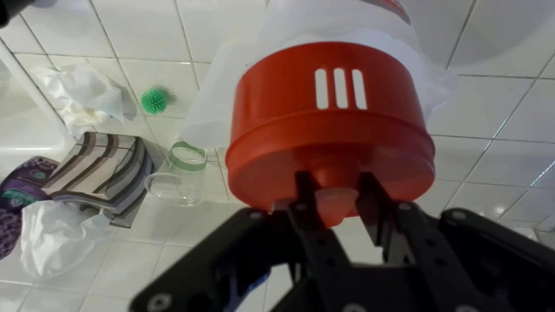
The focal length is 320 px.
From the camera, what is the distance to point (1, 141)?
2.264 ft

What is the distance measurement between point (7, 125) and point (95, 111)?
0.386m

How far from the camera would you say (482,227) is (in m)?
0.111

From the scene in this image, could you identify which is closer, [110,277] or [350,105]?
[350,105]

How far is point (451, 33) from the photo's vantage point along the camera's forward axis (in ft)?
1.211

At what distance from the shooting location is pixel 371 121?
0.468ft

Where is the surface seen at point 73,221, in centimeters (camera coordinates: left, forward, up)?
(32.9, 50.9, -10.4)

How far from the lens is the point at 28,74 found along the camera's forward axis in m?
0.506

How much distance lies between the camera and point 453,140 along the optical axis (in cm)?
49.3

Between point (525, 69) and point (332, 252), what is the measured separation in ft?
1.433

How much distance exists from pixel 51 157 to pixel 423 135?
2.489 ft

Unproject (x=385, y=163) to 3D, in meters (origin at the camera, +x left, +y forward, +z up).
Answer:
(-0.051, 0.152, -0.003)

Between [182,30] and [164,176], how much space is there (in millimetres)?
241

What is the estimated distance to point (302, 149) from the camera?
0.141m

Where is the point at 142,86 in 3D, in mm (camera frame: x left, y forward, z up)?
(210, 493, 108)

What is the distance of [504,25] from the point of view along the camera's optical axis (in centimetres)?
35.6

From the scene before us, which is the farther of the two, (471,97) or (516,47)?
(471,97)

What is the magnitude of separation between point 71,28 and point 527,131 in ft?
2.157

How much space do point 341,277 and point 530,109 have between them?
49.1 centimetres

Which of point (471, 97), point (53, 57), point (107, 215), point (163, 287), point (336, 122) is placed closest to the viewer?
point (163, 287)

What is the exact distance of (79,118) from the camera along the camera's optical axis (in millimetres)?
528

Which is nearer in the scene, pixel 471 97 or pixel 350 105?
pixel 350 105

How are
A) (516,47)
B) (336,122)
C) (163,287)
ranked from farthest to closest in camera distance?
(516,47) → (336,122) → (163,287)
